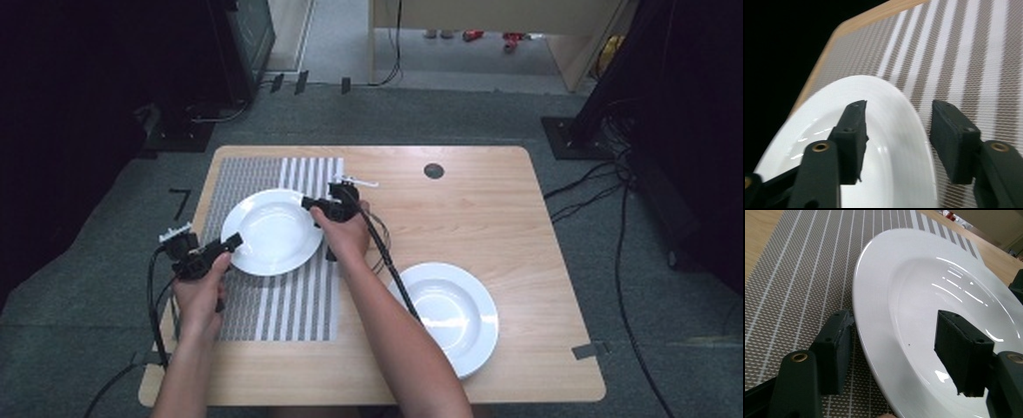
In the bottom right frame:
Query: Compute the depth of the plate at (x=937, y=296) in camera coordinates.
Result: Approximately 193mm.
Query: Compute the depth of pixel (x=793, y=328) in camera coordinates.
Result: Approximately 118mm.
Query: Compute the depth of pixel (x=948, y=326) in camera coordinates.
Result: Approximately 83mm.
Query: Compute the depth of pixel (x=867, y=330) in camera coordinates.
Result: Approximately 87mm.
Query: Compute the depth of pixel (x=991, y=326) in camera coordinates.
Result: Approximately 204mm.
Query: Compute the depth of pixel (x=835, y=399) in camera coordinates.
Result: Approximately 109mm.
